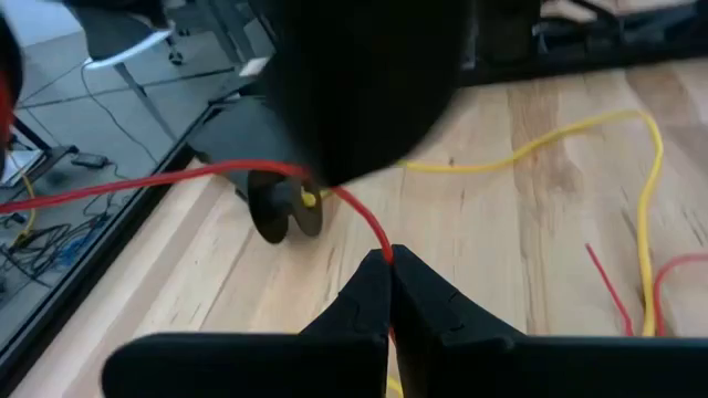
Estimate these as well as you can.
camera range to pixel (200, 243): 32.4 cm
lens-to-pixel (306, 280) distance: 26.3 cm
z offset pixel (116, 143) from pixel (42, 302): 206.2 cm
